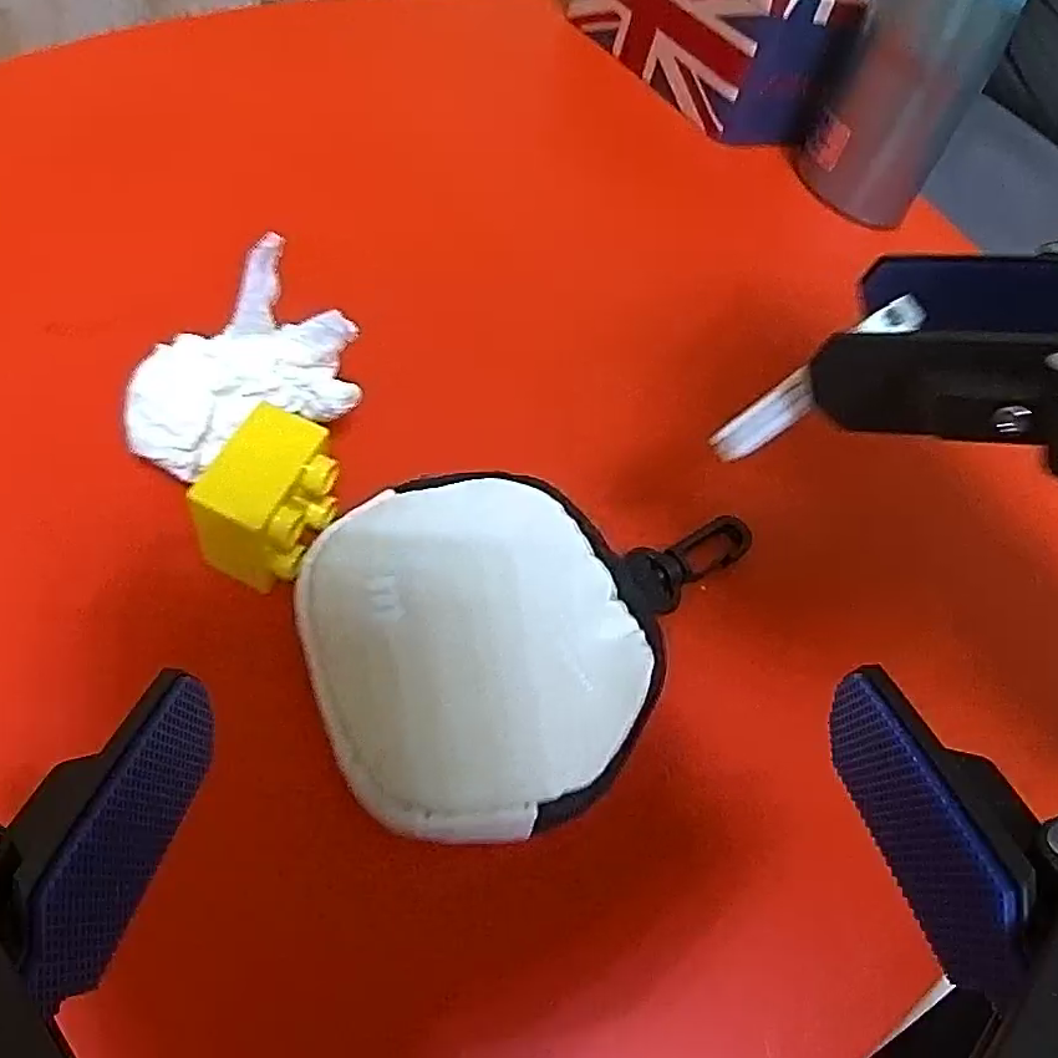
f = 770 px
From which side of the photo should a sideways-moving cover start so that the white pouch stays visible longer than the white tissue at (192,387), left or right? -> left
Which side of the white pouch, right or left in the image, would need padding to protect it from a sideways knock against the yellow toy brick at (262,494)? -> left
